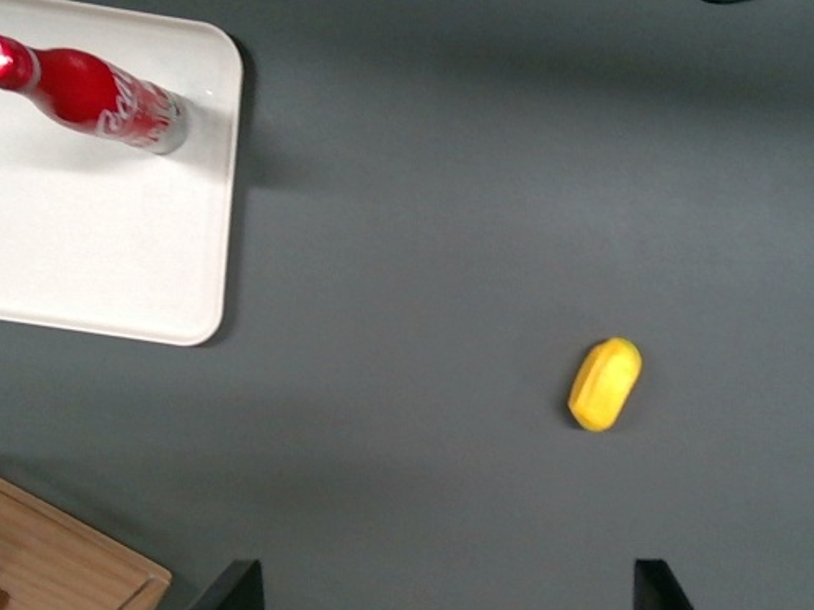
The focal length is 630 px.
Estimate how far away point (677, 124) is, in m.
0.527
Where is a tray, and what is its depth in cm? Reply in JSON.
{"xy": [147, 276], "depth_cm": 53.8}
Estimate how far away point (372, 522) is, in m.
0.580
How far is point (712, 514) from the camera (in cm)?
58.5
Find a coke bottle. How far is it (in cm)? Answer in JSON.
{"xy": [79, 85], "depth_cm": 38.9}
